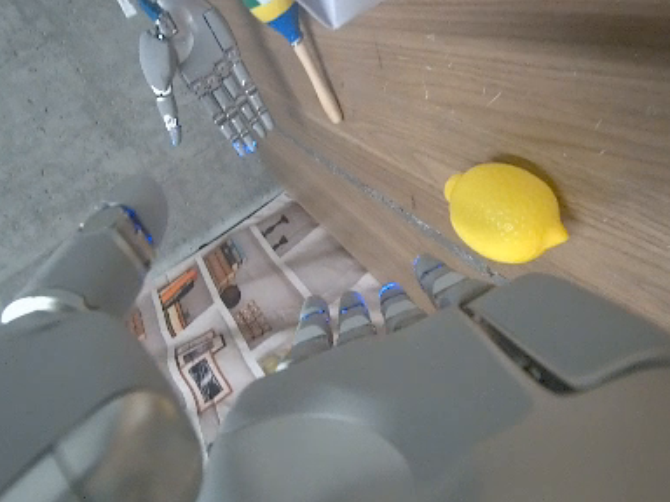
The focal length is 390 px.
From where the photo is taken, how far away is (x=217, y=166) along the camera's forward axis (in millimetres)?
1095

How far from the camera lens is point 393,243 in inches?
22.96

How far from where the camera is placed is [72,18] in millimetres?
826

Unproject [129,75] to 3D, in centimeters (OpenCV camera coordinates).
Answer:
(-48.0, -37.8, 91.4)

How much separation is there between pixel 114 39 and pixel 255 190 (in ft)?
1.577

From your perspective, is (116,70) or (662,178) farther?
(116,70)

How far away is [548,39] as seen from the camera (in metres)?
0.203

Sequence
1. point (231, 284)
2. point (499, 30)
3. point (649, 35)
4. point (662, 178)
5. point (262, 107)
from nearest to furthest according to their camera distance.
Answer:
point (649, 35)
point (662, 178)
point (499, 30)
point (262, 107)
point (231, 284)

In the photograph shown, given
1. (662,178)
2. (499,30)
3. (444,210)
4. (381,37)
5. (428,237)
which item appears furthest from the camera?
(428,237)

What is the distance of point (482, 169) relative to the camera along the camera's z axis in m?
0.268

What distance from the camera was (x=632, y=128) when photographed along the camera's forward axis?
19.2 cm

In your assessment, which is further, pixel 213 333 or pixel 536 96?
pixel 213 333

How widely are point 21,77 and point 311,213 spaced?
2.205ft

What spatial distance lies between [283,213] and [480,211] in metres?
0.838

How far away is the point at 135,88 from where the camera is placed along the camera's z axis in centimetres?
92.9

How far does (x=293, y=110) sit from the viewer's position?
638 mm

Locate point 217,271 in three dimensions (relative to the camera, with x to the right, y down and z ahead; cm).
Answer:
(-30.4, 4.7, 101.6)

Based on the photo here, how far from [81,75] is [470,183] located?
953mm

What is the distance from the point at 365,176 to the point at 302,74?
0.151 metres

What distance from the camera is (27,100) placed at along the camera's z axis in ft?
2.787

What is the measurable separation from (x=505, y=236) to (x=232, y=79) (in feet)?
1.443

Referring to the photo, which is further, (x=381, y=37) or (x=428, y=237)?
(x=428, y=237)

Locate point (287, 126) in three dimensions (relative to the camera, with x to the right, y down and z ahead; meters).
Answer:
(-0.088, -0.212, 0.718)
